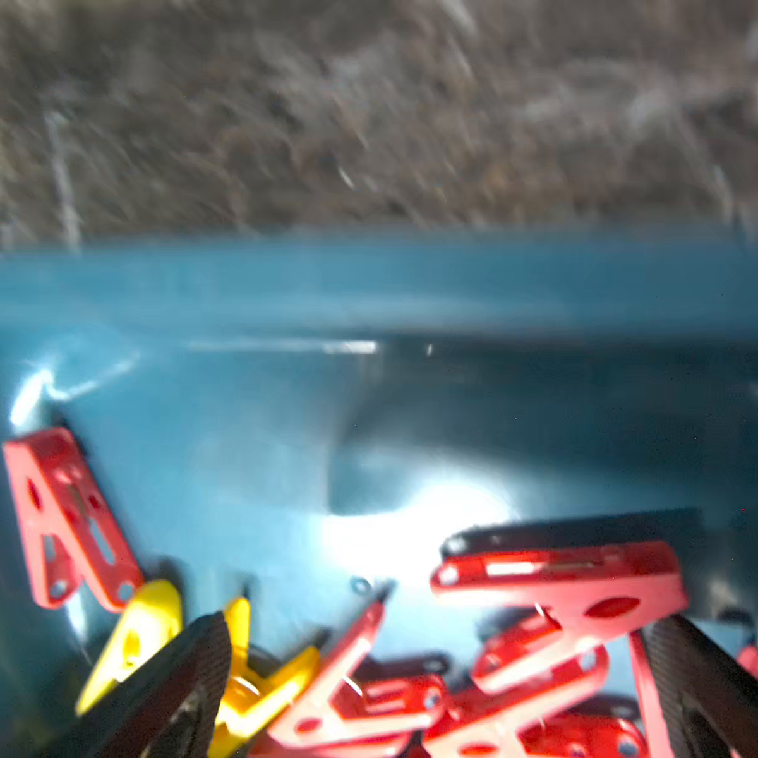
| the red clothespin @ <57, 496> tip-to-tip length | 44 millimeters |
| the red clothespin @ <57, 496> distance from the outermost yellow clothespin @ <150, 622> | 44 millimeters |
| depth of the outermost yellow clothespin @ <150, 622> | 129 millimeters |
